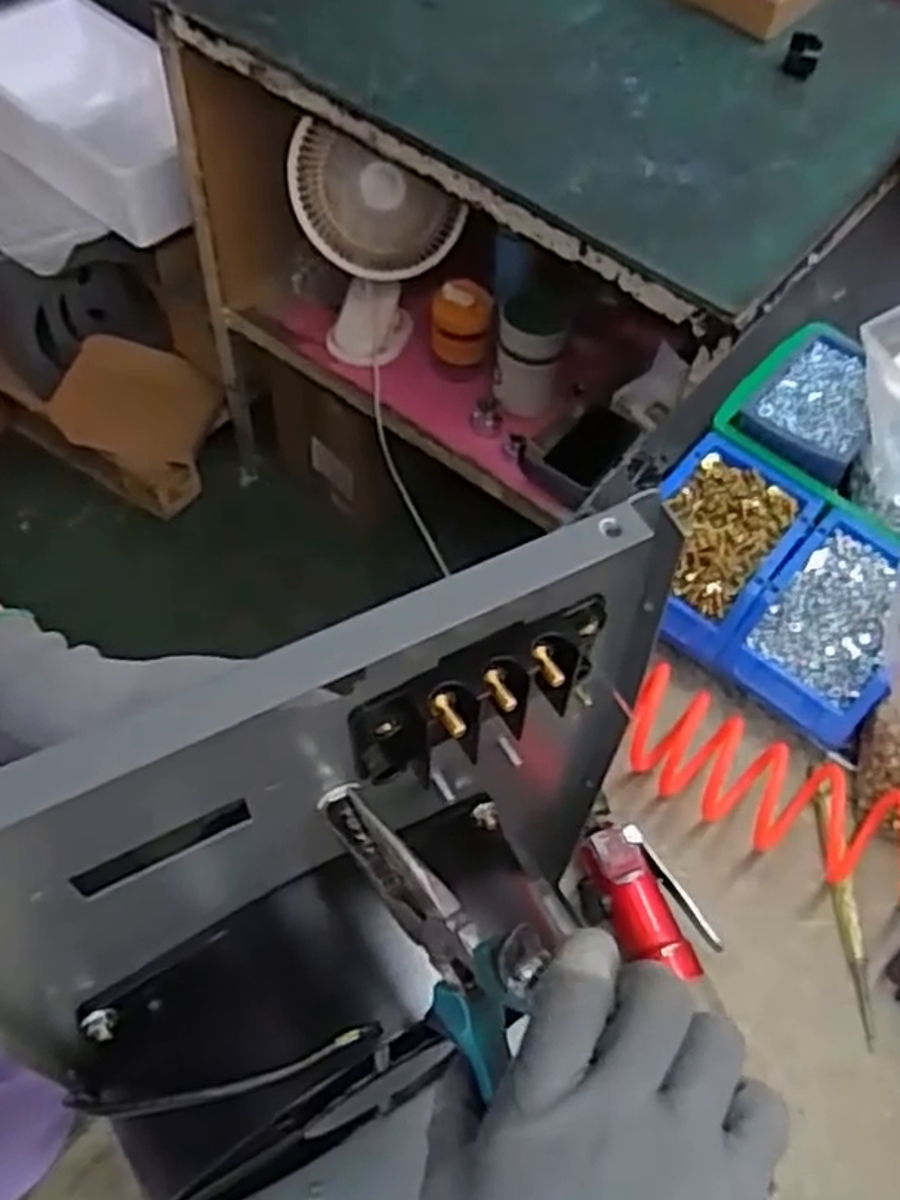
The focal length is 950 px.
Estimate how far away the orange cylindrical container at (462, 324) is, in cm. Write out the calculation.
Edge pixels: (462, 278), (462, 369)
Actual size: about 12.7 cm
Size in pixels = 369 - 278 = 91 px
Distance = focal length * actual size / size in pixels = 950 * 12.7 / 91 = 132.6 cm
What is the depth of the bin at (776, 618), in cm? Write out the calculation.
Edge pixels: (660, 489), (884, 636)
Actual size: about 20.1 cm
Size in pixels = sqrt((884 - 660)^2 + (636 - 489)^2) = 268 px
Distance = focal length * actual size / size in pixels = 950 * 20.1 / 268 = 71.2 cm
